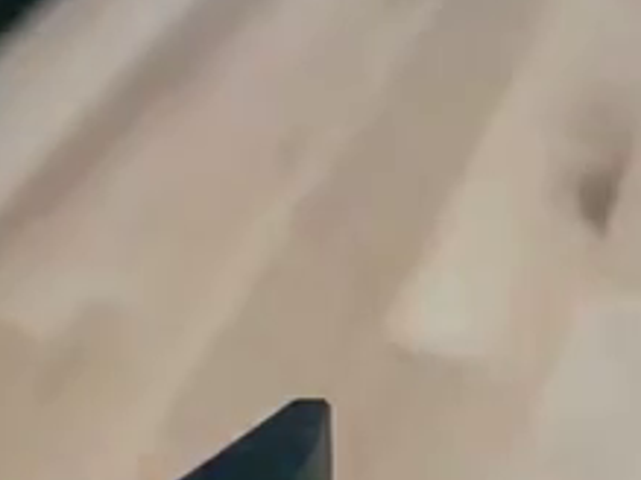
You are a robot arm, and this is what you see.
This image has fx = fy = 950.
the spot at pixel (124, 279) or the spot at pixel (624, 349) nearer to camera
Answer: spot at pixel (624, 349)
Which is farther out, the spot at pixel (54, 256) or the spot at pixel (200, 387)?
Answer: spot at pixel (54, 256)
distance from camera to the spot at pixel (578, 229), in centimeters? Digits only.
Answer: 27.3
Please tell me the depth of the spot at pixel (57, 414) as seen from the camera. I need it in centimeters. Digits only.
Answer: 24.7
